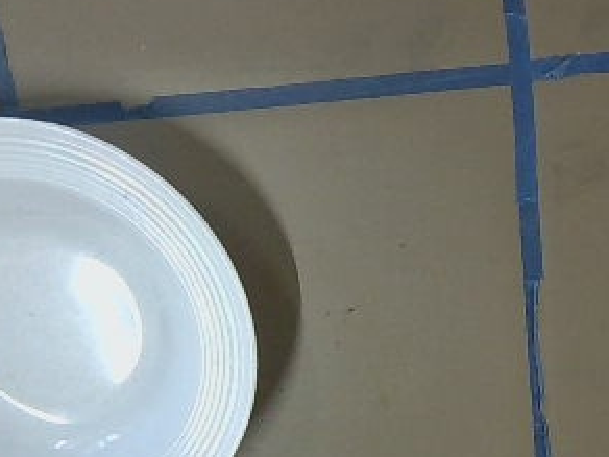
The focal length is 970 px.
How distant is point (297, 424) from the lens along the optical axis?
1.673ft

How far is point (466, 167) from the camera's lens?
1.513 ft

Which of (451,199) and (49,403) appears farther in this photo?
(49,403)

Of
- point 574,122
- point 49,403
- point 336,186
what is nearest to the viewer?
point 574,122

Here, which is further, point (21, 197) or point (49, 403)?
point (49, 403)

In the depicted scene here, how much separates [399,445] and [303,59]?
20.3 cm

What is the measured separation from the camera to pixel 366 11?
1.484 feet

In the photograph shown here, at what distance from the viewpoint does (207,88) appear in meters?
0.475

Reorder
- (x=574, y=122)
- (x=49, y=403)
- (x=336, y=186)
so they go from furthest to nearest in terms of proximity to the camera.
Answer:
(x=49, y=403) → (x=336, y=186) → (x=574, y=122)

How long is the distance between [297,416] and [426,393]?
69mm

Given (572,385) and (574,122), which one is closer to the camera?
(574,122)

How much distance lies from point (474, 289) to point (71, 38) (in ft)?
0.739

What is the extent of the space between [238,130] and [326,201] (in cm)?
5.3

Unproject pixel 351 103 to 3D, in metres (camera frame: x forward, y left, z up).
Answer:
(0.464, -0.022, 0.059)

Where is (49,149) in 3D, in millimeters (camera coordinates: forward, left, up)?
(463, 114, 35)

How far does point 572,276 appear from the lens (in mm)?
464

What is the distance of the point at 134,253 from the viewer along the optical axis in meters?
0.482

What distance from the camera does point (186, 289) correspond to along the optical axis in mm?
473

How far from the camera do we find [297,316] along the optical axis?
0.495 metres

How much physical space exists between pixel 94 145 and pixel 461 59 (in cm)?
17.1

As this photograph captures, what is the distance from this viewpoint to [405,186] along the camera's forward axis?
1.538 ft

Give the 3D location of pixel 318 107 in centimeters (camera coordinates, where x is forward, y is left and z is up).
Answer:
(46.7, -0.7, 5.7)

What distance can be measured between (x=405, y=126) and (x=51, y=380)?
0.225 metres
